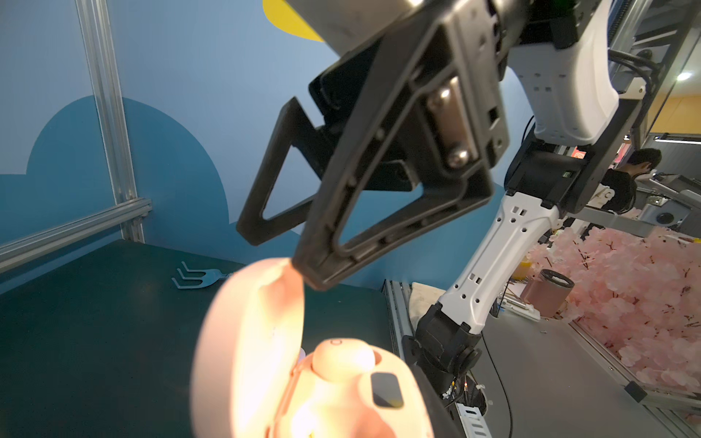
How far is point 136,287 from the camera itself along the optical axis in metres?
0.505

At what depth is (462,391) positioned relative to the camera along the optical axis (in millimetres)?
441

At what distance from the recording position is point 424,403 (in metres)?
0.069

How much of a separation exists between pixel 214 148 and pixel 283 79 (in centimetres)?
22.4

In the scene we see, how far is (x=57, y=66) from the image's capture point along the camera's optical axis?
455mm

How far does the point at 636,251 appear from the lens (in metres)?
0.661

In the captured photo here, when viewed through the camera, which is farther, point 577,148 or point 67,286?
point 67,286

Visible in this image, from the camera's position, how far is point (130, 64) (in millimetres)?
519

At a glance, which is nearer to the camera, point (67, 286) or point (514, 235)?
point (514, 235)

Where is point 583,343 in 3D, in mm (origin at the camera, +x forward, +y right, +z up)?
(661, 644, -248)

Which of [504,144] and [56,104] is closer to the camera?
[504,144]

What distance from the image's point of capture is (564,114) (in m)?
0.258

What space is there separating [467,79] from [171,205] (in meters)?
0.756

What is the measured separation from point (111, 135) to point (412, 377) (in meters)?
0.778

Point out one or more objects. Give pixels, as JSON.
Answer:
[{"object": "pink bud", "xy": [343, 358]}]

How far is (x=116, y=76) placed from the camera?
527 millimetres

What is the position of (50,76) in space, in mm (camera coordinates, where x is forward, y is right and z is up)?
(448, -533, 288)

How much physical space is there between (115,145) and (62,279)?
0.951ft
